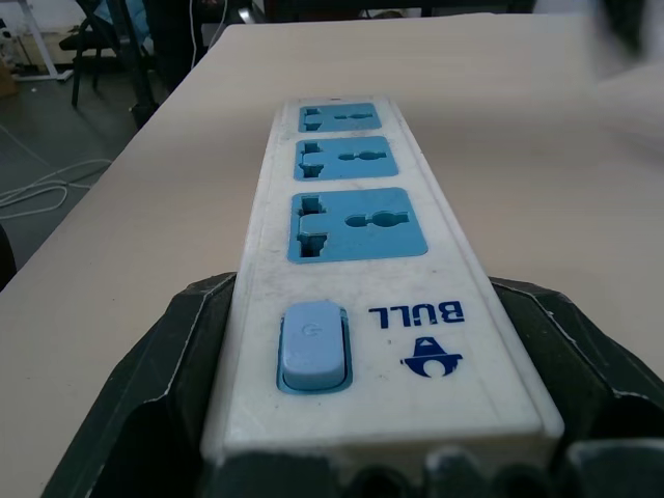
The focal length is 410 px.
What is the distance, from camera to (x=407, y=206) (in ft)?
0.35

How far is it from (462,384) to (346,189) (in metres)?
0.07

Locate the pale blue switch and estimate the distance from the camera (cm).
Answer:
[312, 344], 6.7 cm

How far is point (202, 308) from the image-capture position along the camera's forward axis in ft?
0.24

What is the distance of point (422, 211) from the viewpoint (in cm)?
10.5

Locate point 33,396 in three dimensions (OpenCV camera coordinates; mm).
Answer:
(-78, 39, 107)

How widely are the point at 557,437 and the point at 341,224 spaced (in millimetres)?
61

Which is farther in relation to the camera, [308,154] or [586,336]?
[308,154]

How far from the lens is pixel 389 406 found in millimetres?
61

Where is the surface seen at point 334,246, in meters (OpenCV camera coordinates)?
(0.002, 0.000, 0.093)

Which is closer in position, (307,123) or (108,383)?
(108,383)

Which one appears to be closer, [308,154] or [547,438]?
[547,438]

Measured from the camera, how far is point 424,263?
0.09 metres

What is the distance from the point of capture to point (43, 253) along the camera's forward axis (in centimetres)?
16.2

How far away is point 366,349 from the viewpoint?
0.226 feet

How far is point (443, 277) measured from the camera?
0.08 metres
